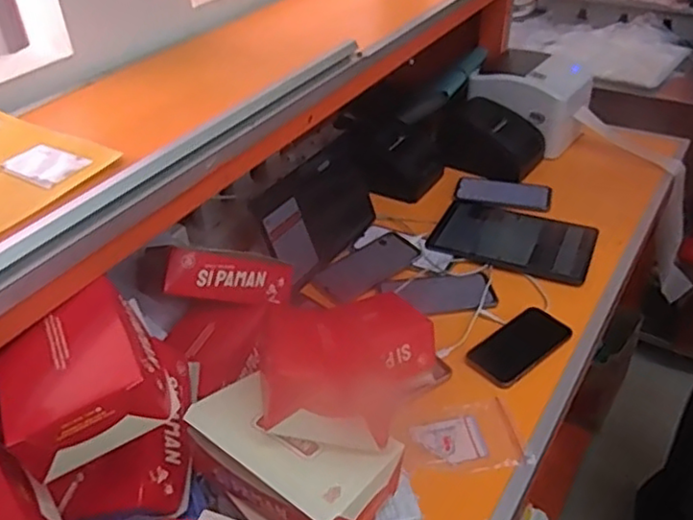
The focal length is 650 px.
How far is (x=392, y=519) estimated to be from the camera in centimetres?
68.3

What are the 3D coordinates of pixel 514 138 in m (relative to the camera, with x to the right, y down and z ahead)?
(0.324, -0.233, 1.257)

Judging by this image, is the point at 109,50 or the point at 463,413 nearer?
the point at 463,413

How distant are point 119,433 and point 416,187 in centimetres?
78.6

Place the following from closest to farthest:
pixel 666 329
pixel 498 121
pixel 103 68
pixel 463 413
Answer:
pixel 463 413 → pixel 103 68 → pixel 498 121 → pixel 666 329

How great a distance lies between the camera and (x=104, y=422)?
1.721ft

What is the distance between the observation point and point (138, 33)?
0.96 metres

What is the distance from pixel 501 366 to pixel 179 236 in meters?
0.51

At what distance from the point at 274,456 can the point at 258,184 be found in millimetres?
551

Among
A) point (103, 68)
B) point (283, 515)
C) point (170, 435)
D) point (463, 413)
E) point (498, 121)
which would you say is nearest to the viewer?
point (283, 515)

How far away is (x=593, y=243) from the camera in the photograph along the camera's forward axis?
103.9cm

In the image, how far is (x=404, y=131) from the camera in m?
1.24

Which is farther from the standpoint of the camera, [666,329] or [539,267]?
[666,329]

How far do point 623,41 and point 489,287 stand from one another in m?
1.05

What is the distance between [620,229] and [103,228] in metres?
0.83

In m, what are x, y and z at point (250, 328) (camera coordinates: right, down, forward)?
(-0.126, 0.090, 0.858)

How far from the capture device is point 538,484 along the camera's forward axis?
143.1 centimetres

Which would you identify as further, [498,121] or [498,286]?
[498,121]

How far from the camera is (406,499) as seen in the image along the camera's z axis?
2.301 ft

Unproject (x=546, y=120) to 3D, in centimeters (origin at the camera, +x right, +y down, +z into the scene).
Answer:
(38.0, -26.5, 124.3)

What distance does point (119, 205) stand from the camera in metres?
0.62

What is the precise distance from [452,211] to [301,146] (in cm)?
34.8

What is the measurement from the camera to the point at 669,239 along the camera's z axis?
53.90 inches
